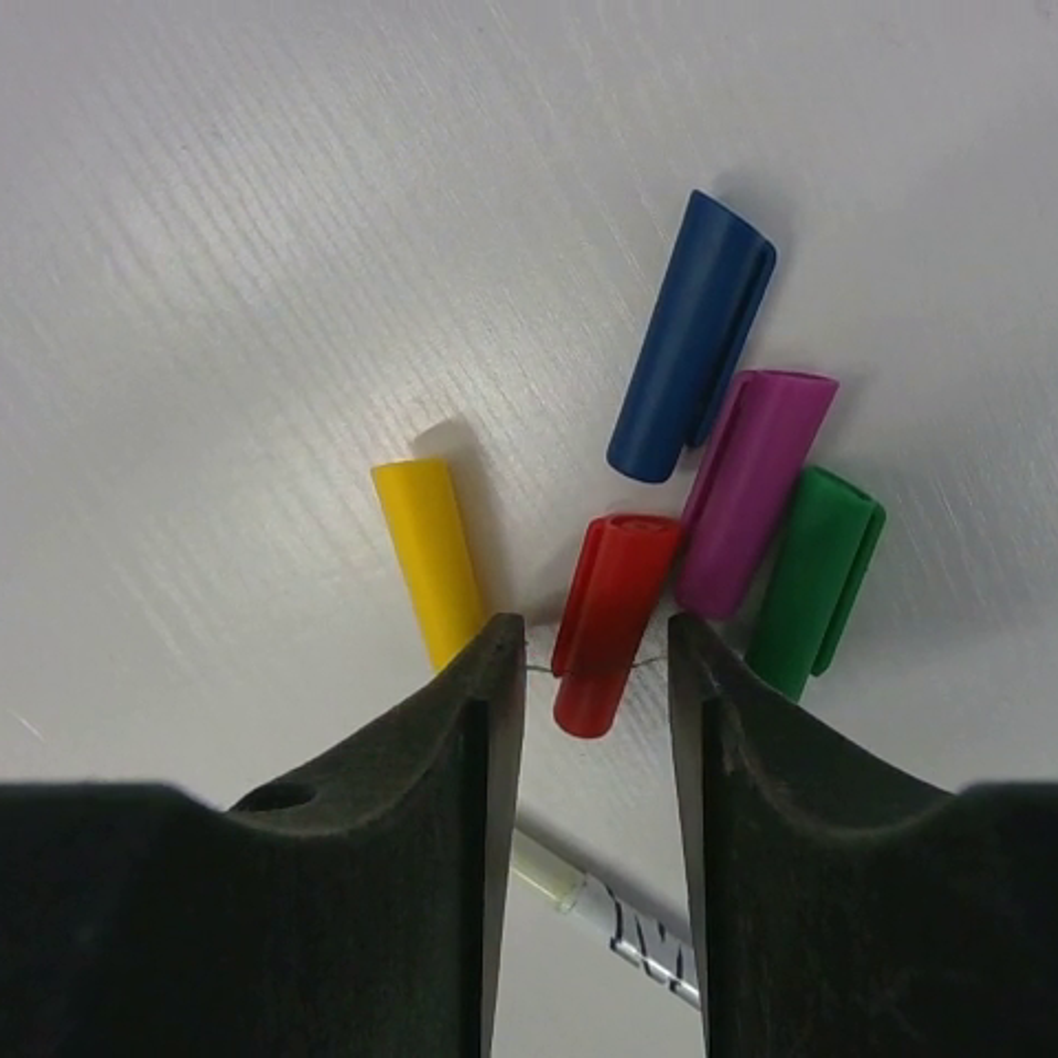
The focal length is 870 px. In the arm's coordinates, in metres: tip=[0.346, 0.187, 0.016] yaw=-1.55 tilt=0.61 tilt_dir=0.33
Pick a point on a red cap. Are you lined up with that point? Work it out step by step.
Red cap: pixel (624, 560)
Going straight down, the gripper lands at: (596, 632)
Gap right in the picture ≈ 0.006 m
Gap up in the picture ≈ 0.015 m
Picture right, in the arm's axes = (cos(yaw), sin(yaw)) = (cos(-1.55), sin(-1.55)) = (0.021, -1.000)
Picture up, in the arm's axes = (-sin(yaw), cos(yaw)) = (1.000, 0.021)
Move = gap right × picture right + gap up × picture up = 0.006 × (0.021, -1.000) + 0.015 × (1.000, 0.021) = (0.015, -0.006) m
New position = tip + move = (0.346, 0.187) + (0.015, -0.006) = (0.361, 0.181) m
Length of the move = √(0.015² + (-0.006)²) = 0.016 m
Lined up (within 0.02 m)? 0.016 < 0.02, so yes
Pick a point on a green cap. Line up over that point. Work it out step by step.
Green cap: pixel (836, 519)
Going straight down, the gripper lands at: (596, 632)
Gap right in the picture ≈ 0.039 m
Gap up in the picture ≈ 0.024 m
Picture right, in the arm's axes = (cos(yaw), sin(yaw)) = (cos(-1.55), sin(-1.55)) = (0.021, -1.000)
Picture up, in the arm's axes = (-sin(yaw), cos(yaw)) = (1.000, 0.021)
Move = gap right × picture right + gap up × picture up = 0.039 × (0.021, -1.000) + 0.024 × (1.000, 0.021) = (0.025, -0.038) m
New position = tip + move = (0.346, 0.187) + (0.025, -0.038) = (0.371, 0.149) m
Length of the move = √(0.025² + (-0.038)²) = 0.045 m
Lined up before the move (within 0.02 m)? 0.045 ≥ 0.02, so no
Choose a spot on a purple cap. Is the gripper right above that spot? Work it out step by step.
Purple cap: pixel (772, 417)
Going straight down, the gripper lands at: (596, 632)
Gap right in the picture ≈ 0.028 m
Gap up in the picture ≈ 0.039 m
Picture right, in the arm's axes = (cos(yaw), sin(yaw)) = (cos(-1.55), sin(-1.55)) = (0.021, -1.000)
Picture up, in the arm's axes = (-sin(yaw), cos(yaw)) = (1.000, 0.021)
Move = gap right × picture right + gap up × picture up = 0.028 × (0.021, -1.000) + 0.039 × (1.000, 0.021) = (0.040, -0.027) m
New position = tip + move = (0.346, 0.187) + (0.040, -0.027) = (0.386, 0.160) m
Length of the move = √(0.040² + (-0.027)²) = 0.048 m
Lined up (within 0.02 m)? 0.048 ≥ 0.02, so no
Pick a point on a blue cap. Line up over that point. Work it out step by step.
Blue cap: pixel (724, 258)
Going straight down, the gripper lands at: (596, 632)
Gap right in the picture ≈ 0.020 m
Gap up in the picture ≈ 0.062 m
Picture right, in the arm's axes = (cos(yaw), sin(yaw)) = (cos(-1.55), sin(-1.55)) = (0.021, -1.000)
Picture up, in the arm's axes = (-sin(yaw), cos(yaw)) = (1.000, 0.021)
Move = gap right × picture right + gap up × picture up = 0.020 × (0.021, -1.000) + 0.062 × (1.000, 0.021) = (0.062, -0.019) m
New position = tip + move = (0.346, 0.187) + (0.062, -0.019) = (0.408, 0.168) m
Length of the move = √(0.062² + (-0.019)²) = 0.065 m
Lined up before the move (within 0.02 m)? 0.065 ≥ 0.02, so no
